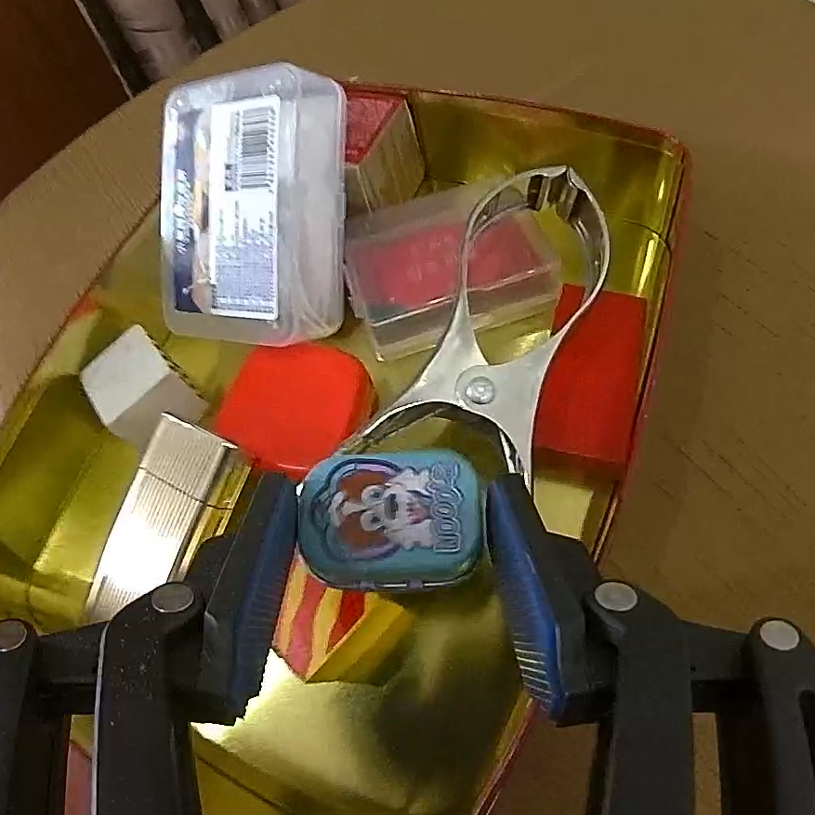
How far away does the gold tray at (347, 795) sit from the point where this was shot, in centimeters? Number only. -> 12.6
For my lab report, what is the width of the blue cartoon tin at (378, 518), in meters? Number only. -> 0.036
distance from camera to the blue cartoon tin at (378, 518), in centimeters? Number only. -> 10.8
